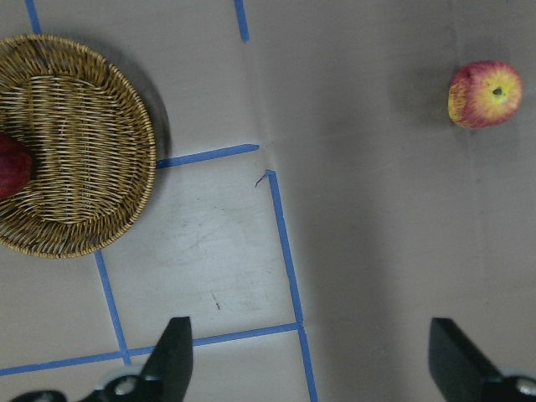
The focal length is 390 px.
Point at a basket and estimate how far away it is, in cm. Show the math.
Location: (69, 105)
Opposite edges: (77, 43), (77, 256)
Span in pixels = 256 - 43 = 213 px
Physical span: about 23.9 cm
Depth = focal length * physical span / span in pixels = 390 * 23.9 / 213 = 43.8 cm
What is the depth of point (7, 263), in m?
0.505
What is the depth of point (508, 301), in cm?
49.3
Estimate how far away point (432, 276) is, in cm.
49.1
